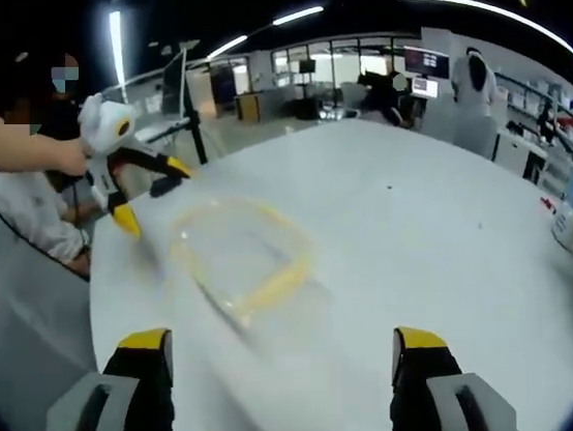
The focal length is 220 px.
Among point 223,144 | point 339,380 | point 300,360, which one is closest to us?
point 339,380

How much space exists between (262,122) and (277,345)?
4737 mm

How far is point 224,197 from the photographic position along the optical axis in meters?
0.453

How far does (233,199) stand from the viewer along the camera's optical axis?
44.0cm

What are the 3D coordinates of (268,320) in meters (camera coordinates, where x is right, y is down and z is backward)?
(-0.019, 0.114, -0.218)

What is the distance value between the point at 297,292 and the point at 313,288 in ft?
0.067

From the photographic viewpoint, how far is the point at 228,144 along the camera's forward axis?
332.2cm

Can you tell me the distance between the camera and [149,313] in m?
0.227

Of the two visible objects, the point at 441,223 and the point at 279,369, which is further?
the point at 441,223

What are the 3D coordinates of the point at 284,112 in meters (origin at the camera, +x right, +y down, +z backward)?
(-0.024, -2.303, -4.515)

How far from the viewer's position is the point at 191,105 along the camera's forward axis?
72.0cm

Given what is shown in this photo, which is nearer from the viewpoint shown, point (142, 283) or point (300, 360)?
point (300, 360)

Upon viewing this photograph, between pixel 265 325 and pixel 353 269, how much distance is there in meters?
0.129

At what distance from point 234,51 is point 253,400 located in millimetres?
5989

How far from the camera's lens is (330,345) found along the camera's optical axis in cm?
18.7

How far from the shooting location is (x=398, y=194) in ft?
1.323

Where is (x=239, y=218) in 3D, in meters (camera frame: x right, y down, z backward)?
(-0.083, 0.004, -0.383)

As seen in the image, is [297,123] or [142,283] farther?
[297,123]

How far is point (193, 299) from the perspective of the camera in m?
0.245

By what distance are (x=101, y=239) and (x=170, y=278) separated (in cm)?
28.4

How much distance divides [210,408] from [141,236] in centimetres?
35.0

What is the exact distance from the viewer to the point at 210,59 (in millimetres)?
4151

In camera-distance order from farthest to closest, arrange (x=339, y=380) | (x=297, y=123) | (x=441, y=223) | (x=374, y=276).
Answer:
1. (x=297, y=123)
2. (x=441, y=223)
3. (x=374, y=276)
4. (x=339, y=380)
